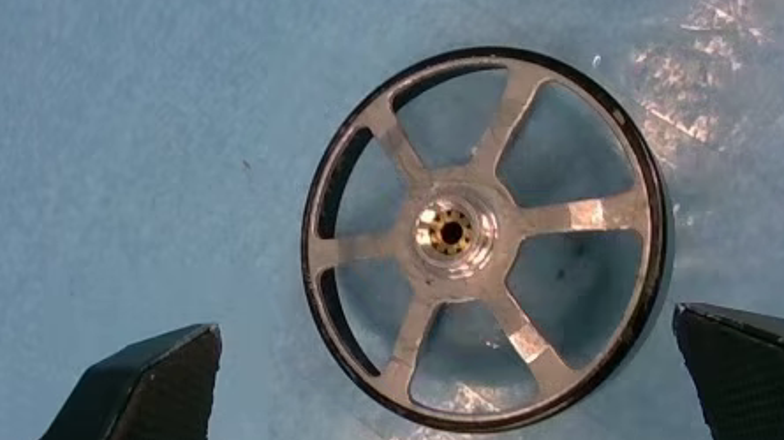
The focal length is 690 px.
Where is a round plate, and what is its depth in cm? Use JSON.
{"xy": [460, 229], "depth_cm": 15.1}
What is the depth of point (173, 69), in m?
0.18
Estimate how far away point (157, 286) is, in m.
0.19
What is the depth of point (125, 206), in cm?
18.9
